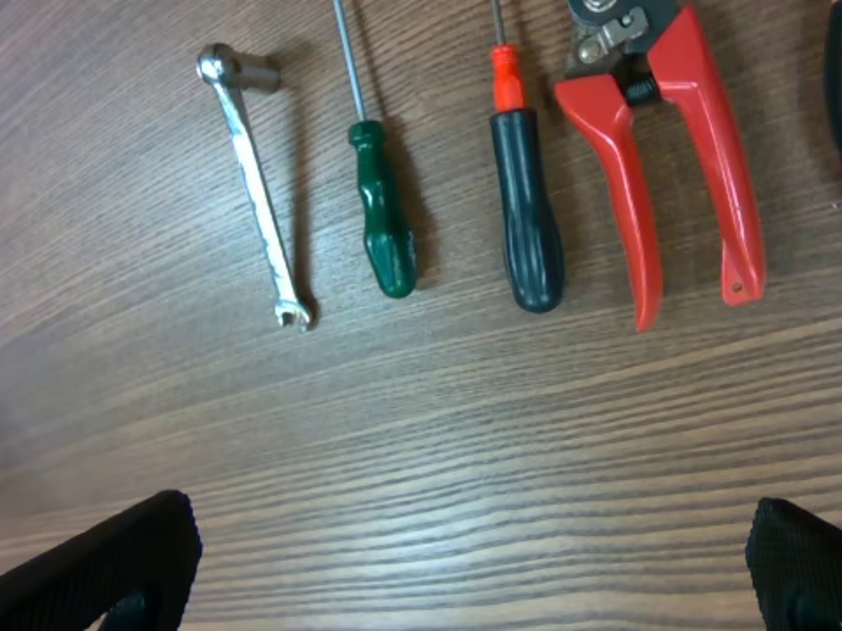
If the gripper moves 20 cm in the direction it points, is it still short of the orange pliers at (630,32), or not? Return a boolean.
false
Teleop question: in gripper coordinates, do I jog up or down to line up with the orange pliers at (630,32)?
up
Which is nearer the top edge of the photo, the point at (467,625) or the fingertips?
the fingertips
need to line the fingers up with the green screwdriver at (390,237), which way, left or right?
left
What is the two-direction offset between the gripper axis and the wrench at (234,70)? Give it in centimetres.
left: 9.7 cm and up: 6.6 cm
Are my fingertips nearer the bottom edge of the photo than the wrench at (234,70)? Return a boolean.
true
